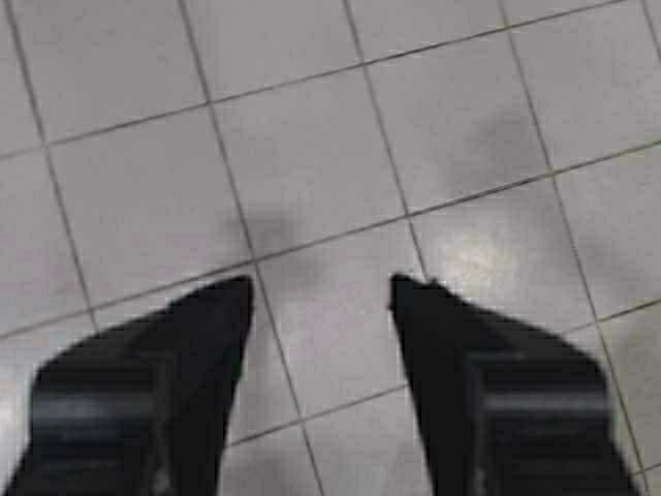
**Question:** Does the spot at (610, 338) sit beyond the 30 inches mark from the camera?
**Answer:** yes

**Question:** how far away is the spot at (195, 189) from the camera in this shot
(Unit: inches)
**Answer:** Maybe 44.7 inches.

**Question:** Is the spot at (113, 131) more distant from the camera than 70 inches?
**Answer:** no

